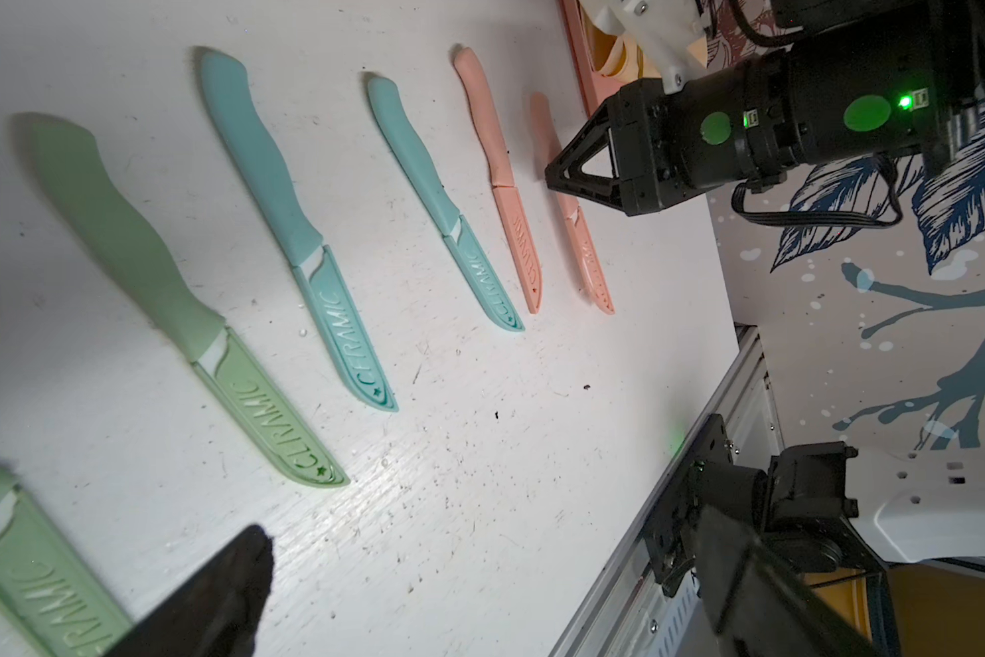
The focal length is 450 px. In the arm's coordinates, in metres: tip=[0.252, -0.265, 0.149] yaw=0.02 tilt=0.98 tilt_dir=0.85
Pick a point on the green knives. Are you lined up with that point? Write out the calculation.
Green knives: at (143, 283)
Going straight down, the gripper lands at: (260, 459)
Gap right in the image: about -0.049 m
Gap up in the image: about 0.065 m
Image right, in the arm's axes = (cos(yaw), sin(yaw)) = (cos(0.02), sin(0.02)) = (1.000, 0.020)
Image up, in the arm's axes = (-sin(yaw), cos(yaw)) = (-0.020, 1.000)
Move = gap right * image right + gap up * image up = -0.049 * (1.000, 0.020) + 0.065 * (-0.020, 1.000) = (-0.050, 0.064) m
Goal = tip + move = (0.252, -0.265) + (-0.050, 0.064) = (0.202, -0.201) m
Length of the move = sqrt((-0.050)^2 + 0.064^2) = 0.081 m
Lined up (within 0.02 m)? 0.081 >= 0.02, so no
